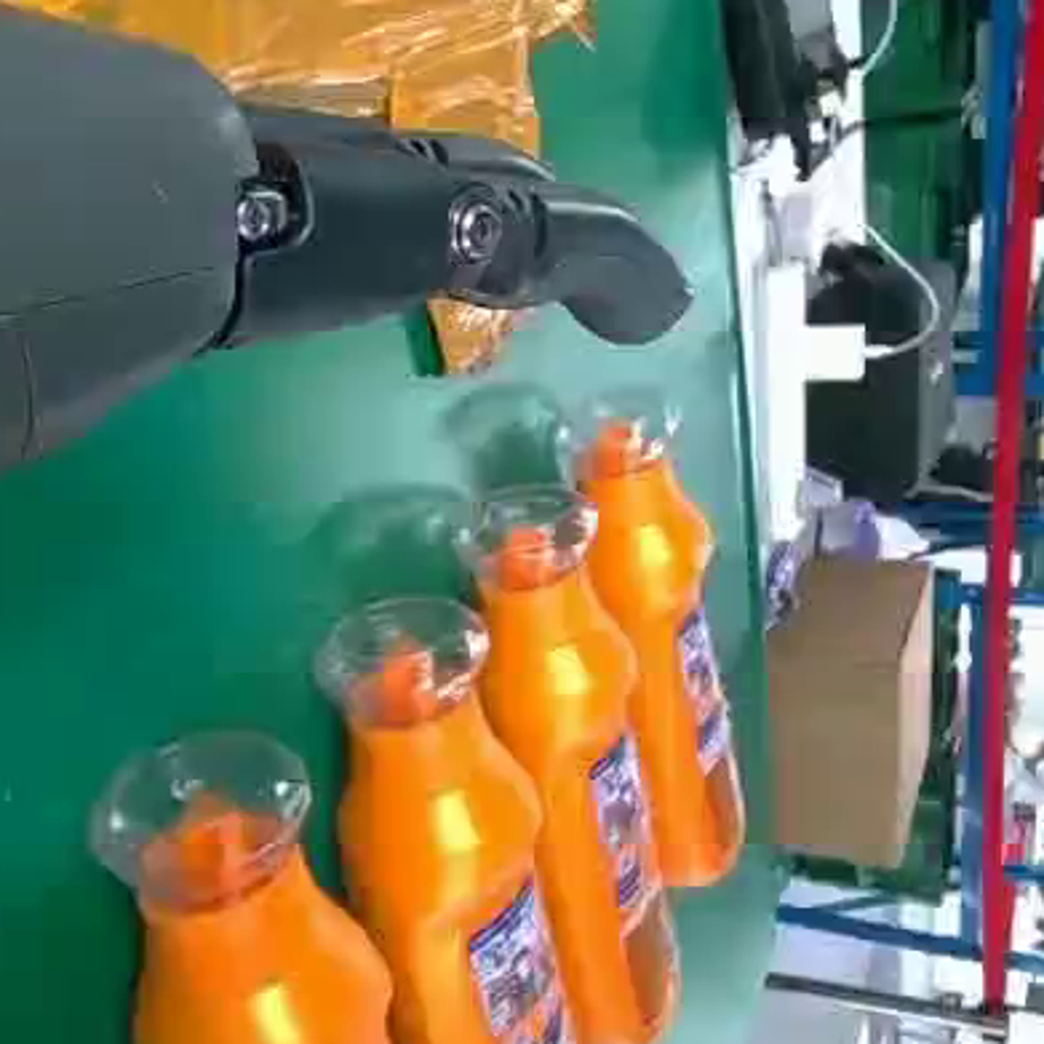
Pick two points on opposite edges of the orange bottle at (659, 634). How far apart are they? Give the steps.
Real span ≈ 25.2 cm
Endpoints: (634, 402), (688, 885)
Span in pixels = √((688 − 634)² + (885 − 402)²) = 486 px
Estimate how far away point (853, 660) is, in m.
0.851
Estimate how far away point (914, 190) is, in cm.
188.7
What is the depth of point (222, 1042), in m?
0.303
